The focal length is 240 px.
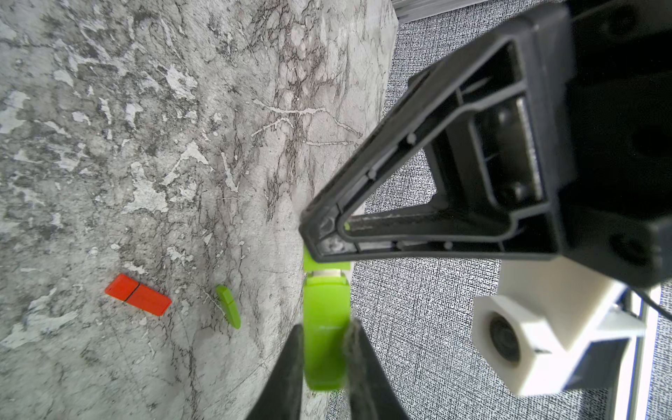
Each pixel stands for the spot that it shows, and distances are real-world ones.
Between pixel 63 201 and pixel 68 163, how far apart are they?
27 mm

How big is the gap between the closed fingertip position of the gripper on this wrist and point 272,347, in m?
0.358

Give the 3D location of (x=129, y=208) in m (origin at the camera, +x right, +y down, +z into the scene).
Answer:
(-0.179, 0.004, 0.211)

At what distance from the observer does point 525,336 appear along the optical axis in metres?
0.095

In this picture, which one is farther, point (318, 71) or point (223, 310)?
point (318, 71)

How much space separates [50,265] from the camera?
0.175 metres

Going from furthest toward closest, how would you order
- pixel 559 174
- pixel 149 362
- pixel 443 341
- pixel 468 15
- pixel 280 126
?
pixel 468 15 > pixel 443 341 > pixel 280 126 > pixel 149 362 > pixel 559 174

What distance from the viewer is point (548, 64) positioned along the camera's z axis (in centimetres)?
6.1

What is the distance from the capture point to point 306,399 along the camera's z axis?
1.649 ft

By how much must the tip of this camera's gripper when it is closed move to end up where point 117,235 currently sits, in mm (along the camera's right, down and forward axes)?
(-186, -25, 111)

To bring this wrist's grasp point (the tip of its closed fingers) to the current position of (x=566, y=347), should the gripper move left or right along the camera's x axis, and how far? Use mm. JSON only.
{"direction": "right", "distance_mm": 91}

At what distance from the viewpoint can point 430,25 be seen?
66.6cm

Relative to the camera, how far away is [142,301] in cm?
22.5

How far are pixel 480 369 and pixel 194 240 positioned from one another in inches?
23.69

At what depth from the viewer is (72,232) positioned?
0.183 metres

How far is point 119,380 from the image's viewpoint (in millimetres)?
220

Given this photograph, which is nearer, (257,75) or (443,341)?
(257,75)

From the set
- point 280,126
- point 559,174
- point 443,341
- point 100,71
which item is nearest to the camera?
point 559,174

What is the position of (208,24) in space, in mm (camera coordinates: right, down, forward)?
(-126, -176, 247)

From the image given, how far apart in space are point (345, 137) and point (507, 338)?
17.58 inches

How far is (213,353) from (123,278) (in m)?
0.153

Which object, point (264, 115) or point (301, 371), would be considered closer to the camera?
point (301, 371)

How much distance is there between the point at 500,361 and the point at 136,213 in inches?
11.15

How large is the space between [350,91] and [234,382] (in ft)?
1.715

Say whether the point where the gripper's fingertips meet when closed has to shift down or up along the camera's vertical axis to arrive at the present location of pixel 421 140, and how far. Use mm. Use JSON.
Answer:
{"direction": "up", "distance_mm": 69}

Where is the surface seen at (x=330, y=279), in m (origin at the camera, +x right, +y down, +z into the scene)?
(0.001, 0.027, 0.089)

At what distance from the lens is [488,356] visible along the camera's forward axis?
0.112 meters
